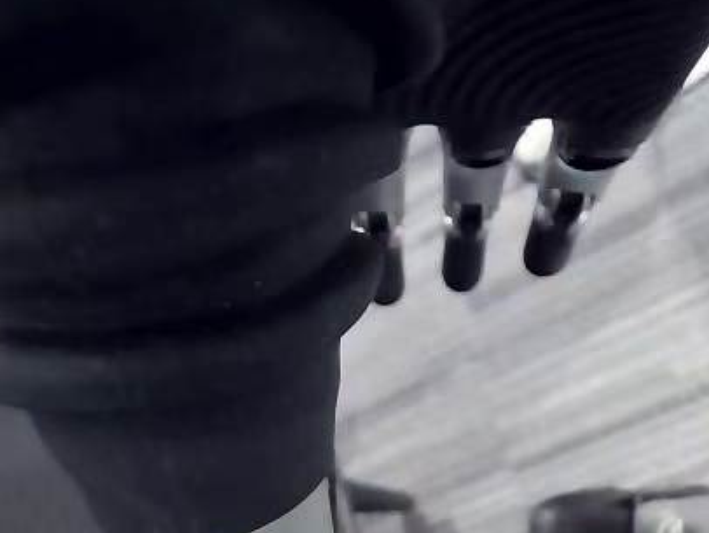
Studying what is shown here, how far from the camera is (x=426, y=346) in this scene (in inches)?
26.62

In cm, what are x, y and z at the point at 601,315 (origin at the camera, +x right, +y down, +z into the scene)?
(28.3, 5.4, 57.7)

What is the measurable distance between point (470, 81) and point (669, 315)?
57.0 centimetres

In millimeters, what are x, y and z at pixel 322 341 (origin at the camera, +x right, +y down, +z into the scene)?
(-4, 9, 61)

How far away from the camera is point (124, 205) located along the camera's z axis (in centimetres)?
4.6

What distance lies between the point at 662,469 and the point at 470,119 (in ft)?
1.79

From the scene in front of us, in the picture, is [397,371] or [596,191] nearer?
[596,191]

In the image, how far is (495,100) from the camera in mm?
82

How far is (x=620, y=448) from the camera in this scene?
51.4 cm

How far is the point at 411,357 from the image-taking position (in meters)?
0.68

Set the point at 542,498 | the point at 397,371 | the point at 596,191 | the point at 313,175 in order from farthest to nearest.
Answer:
the point at 397,371 → the point at 542,498 → the point at 596,191 → the point at 313,175

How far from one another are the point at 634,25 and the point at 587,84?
0.01 m

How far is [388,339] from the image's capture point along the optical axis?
2.329 ft

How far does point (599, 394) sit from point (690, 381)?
9.1cm

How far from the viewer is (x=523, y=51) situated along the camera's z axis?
0.07 metres

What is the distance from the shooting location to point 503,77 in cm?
7.7

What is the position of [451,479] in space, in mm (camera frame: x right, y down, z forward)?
(114, 251, 593)

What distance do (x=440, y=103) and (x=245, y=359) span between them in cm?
4.9

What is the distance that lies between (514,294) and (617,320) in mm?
126

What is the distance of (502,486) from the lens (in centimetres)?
56.1

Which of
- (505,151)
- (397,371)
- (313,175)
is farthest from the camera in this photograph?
(397,371)

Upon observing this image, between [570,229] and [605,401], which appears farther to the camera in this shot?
[605,401]

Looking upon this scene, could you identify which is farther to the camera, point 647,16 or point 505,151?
point 505,151
